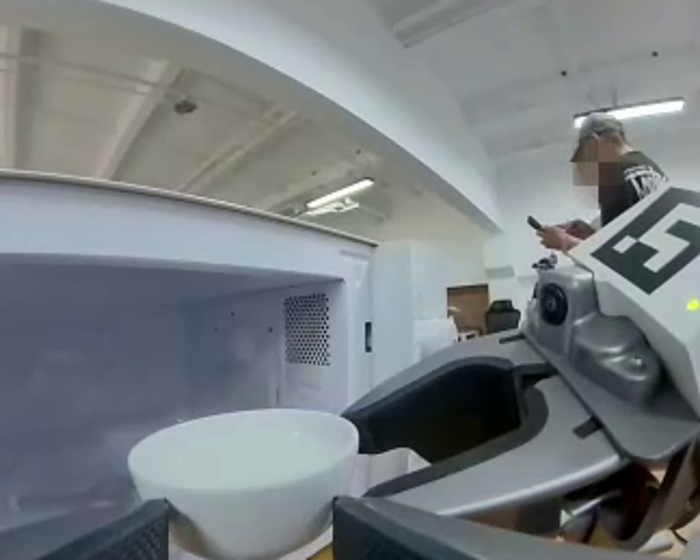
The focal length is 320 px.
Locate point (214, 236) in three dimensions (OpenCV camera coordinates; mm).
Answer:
(-67, -24, 157)

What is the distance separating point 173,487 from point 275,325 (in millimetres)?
215

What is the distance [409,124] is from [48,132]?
3.686 m

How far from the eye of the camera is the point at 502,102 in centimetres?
385.6

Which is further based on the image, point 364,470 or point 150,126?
point 150,126

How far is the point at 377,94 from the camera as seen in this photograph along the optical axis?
7.392 ft

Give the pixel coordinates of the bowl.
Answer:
[245,474]

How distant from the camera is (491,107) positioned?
3.931m

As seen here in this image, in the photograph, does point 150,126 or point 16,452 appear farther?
point 150,126

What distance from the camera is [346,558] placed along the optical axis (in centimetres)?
7.3

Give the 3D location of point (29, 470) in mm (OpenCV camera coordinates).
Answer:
(-303, 176, 178)

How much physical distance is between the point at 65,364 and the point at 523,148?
5122mm

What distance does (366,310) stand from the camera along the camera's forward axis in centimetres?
26.8

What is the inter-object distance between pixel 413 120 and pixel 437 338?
2.777 m

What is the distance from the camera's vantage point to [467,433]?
17.0cm

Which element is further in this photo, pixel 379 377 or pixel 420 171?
pixel 420 171

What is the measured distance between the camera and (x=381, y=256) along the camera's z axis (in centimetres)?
28.0

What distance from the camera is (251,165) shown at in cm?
421.3
